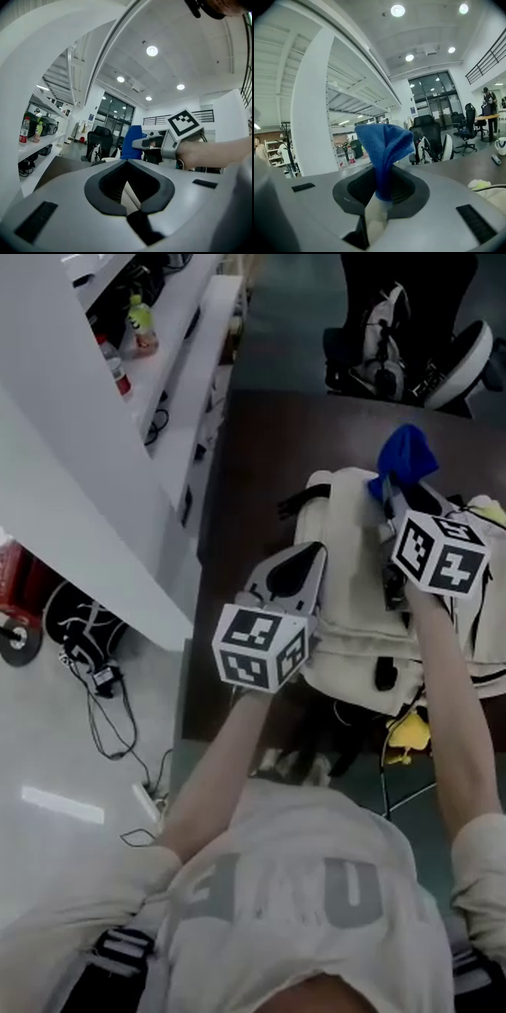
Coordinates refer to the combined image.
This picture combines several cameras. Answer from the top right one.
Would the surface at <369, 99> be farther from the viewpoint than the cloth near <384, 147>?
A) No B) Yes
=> B
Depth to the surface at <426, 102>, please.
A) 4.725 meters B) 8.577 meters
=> A
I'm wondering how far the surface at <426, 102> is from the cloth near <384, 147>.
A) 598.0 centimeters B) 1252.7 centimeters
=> A
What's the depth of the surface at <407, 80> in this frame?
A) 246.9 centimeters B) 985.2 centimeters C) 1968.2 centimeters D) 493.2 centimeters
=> D
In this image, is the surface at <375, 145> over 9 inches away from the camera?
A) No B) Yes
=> A
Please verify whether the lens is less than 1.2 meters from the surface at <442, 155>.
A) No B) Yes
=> B
